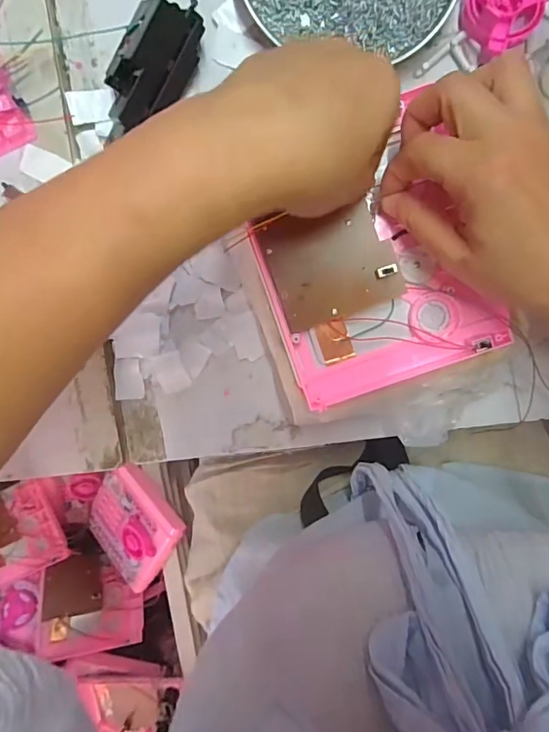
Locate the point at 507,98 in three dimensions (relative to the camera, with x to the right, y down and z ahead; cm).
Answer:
(11.5, -13.1, 22.1)

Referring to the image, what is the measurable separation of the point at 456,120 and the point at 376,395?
0.163 meters

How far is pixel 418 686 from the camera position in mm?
219

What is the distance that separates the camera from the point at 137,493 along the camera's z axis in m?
0.635

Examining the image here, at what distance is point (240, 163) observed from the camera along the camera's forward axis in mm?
166

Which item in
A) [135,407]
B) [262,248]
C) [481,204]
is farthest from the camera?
[135,407]

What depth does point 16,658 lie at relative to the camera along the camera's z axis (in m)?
0.186

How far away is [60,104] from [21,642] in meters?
0.717

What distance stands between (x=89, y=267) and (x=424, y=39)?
0.831ft

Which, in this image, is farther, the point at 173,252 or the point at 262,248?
the point at 262,248

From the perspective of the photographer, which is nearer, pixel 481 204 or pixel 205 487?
pixel 481 204

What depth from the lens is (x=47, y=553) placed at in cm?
71.9

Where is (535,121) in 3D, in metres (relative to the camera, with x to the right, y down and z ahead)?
(0.124, -0.116, 0.213)

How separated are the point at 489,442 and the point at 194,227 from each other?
34.2cm

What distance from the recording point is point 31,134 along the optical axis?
12.05 inches

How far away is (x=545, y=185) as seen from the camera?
0.683ft

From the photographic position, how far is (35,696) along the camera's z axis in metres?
0.182

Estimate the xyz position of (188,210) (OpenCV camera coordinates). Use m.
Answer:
(-0.030, -0.055, 0.166)

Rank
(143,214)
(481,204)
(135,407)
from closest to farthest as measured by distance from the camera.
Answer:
(143,214), (481,204), (135,407)

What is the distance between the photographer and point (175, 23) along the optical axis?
272 mm

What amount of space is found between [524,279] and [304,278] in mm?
124

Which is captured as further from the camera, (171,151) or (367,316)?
(367,316)

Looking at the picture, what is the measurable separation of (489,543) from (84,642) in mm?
646
